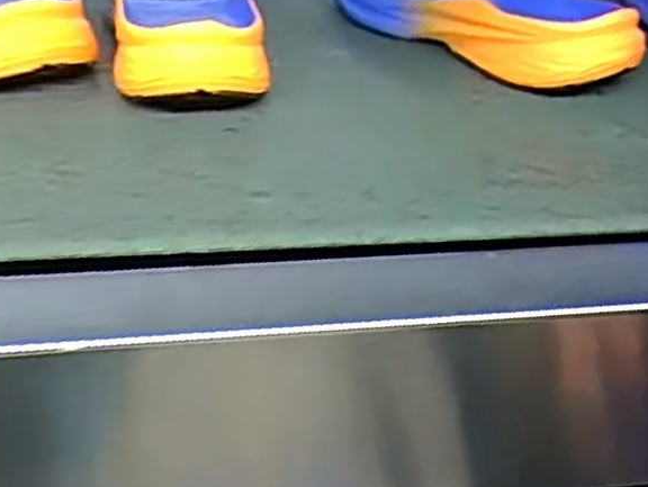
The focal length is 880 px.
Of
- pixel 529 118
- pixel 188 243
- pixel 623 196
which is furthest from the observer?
pixel 529 118

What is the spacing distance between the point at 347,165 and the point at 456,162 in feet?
0.168

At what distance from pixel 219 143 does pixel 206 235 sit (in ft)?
0.271

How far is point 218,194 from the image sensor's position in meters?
0.374

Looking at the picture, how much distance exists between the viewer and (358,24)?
1.891 feet

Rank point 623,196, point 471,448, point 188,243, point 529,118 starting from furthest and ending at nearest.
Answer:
point 471,448
point 529,118
point 623,196
point 188,243

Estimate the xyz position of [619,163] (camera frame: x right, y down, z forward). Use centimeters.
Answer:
(13.9, -3.8, 41.4)

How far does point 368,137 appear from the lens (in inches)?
17.01

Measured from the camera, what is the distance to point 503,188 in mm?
385

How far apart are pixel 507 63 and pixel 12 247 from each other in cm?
29.0

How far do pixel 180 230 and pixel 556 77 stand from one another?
0.772 feet

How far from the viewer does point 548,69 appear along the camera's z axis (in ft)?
1.549

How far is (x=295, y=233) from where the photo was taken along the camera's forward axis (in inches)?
13.79

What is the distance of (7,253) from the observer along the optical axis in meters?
0.330

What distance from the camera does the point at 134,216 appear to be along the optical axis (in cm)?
35.4

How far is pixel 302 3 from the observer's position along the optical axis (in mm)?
612

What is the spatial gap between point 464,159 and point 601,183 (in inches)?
2.47

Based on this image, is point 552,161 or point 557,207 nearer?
point 557,207

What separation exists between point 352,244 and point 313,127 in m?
0.108

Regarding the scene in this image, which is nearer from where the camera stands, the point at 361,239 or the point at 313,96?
the point at 361,239

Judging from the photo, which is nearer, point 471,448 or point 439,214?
point 439,214

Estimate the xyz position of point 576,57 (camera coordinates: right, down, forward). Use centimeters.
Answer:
(13.4, -9.8, 46.4)

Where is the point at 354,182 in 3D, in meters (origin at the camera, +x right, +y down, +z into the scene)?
(0.014, -0.027, 0.386)
